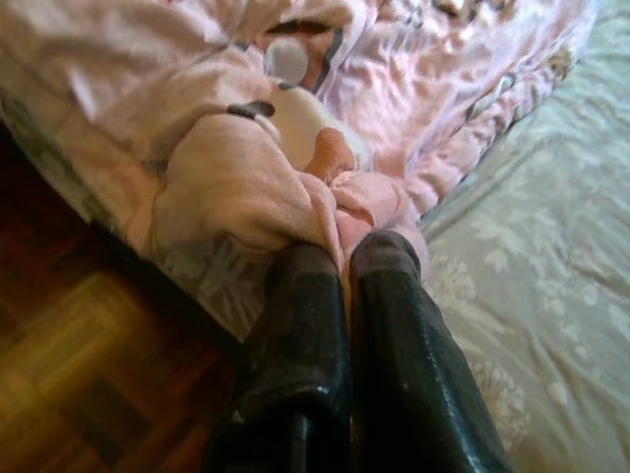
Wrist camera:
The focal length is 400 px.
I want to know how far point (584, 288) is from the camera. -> About 46.8 cm.
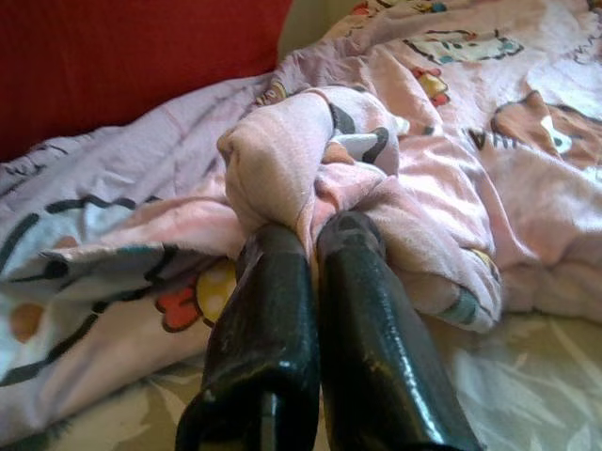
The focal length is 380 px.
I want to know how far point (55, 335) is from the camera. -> About 29.1 cm.
